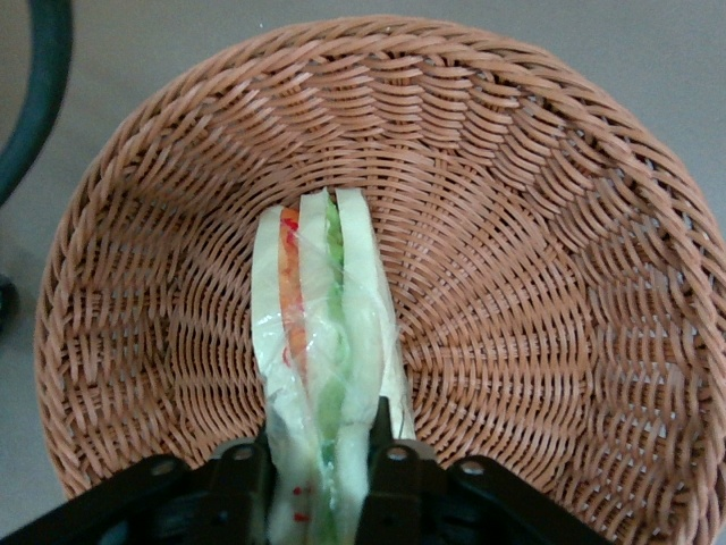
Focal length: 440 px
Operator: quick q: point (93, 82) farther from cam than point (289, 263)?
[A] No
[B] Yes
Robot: [B]
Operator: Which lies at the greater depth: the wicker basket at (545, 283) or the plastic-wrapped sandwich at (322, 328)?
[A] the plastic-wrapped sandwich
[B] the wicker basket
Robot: [B]
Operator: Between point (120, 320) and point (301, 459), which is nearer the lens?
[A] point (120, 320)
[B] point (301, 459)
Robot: [B]
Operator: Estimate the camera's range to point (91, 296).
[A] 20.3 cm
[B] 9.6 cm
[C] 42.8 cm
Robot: [A]
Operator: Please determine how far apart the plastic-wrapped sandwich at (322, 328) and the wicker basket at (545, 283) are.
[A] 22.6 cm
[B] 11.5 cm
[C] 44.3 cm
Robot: [B]
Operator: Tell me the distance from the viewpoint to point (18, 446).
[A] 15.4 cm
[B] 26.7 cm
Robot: [B]
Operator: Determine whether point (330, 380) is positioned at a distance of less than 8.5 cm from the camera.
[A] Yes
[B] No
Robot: [B]
